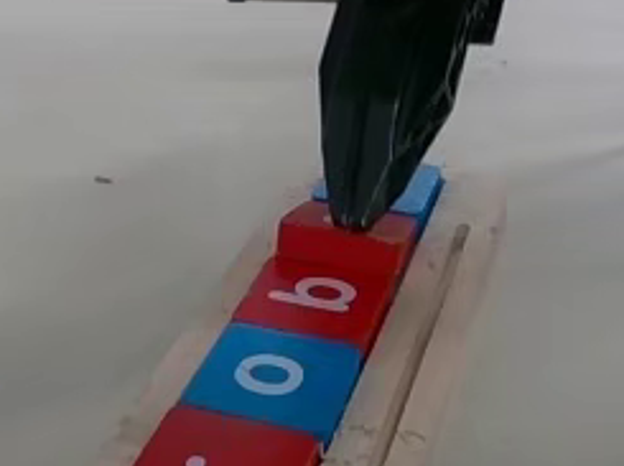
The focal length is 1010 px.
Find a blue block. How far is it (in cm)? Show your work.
Pixel: (271, 378)
Endpoints: (207, 356), (346, 397)
Size in the image = √((346 − 207)² + (397 − 356)²) = 145 px
Physical size ≈ 3.1 cm
Depth = focal length × physical size / size in the image = 1010 × 3.1 / 145 = 21.6 cm
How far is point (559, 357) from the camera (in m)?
0.232
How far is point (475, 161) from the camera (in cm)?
30.9
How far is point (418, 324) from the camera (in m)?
0.232
